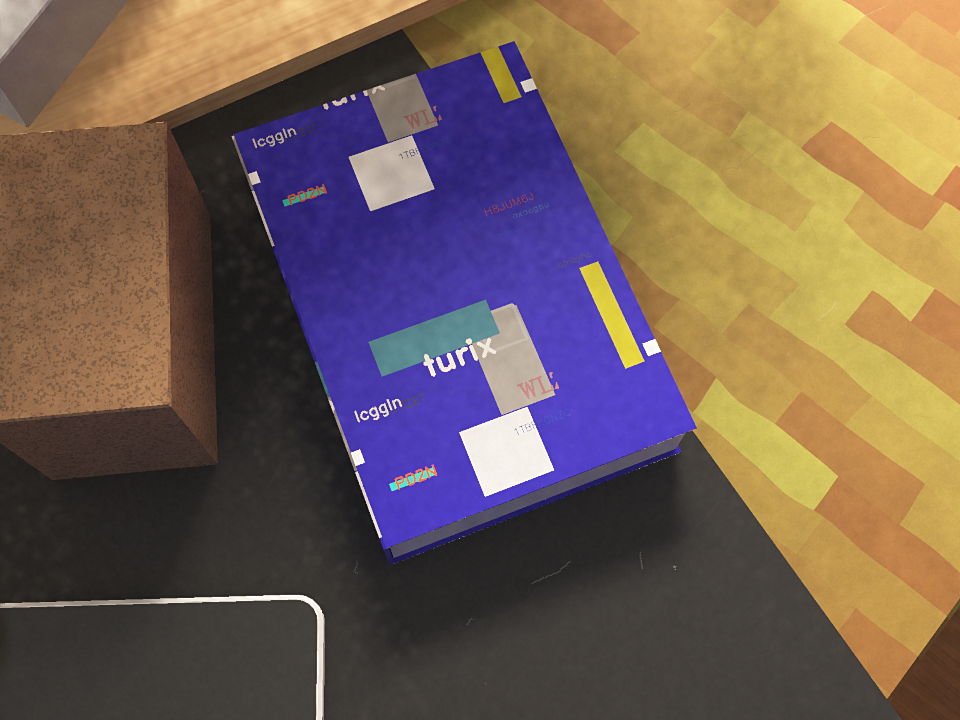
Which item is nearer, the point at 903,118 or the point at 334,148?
the point at 334,148

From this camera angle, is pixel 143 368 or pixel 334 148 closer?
pixel 143 368

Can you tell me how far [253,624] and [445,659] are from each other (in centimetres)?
7.3

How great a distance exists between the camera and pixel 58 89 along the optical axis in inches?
20.01

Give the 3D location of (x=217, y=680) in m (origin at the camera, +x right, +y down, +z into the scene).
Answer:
(-0.096, 0.118, 0.432)

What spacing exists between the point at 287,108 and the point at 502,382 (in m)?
0.171

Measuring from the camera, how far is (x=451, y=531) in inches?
17.74

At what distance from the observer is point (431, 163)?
473 mm

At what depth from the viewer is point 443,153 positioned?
47.5cm

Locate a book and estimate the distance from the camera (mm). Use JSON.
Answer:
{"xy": [460, 300], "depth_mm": 454}

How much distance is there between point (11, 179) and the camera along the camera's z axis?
421 millimetres

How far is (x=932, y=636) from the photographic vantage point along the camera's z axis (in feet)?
1.474

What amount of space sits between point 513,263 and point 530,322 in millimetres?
25

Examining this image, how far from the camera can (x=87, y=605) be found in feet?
1.447

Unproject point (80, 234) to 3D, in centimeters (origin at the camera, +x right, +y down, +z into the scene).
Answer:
(-14.0, -4.4, 41.4)

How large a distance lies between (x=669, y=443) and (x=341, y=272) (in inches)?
5.64

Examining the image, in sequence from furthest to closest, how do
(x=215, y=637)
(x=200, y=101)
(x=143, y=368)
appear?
(x=200, y=101) > (x=215, y=637) > (x=143, y=368)

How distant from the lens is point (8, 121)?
0.504m
